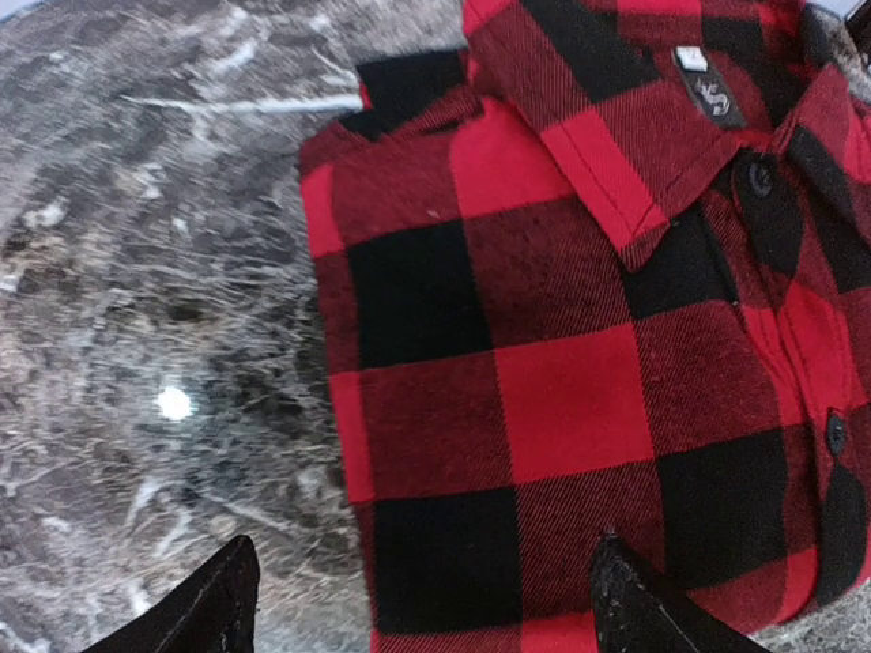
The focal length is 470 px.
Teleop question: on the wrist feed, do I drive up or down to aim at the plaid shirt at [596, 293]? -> up
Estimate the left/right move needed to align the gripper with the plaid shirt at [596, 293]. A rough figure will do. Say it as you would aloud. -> right four centimetres
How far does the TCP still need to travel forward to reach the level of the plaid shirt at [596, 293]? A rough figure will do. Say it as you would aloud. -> four centimetres
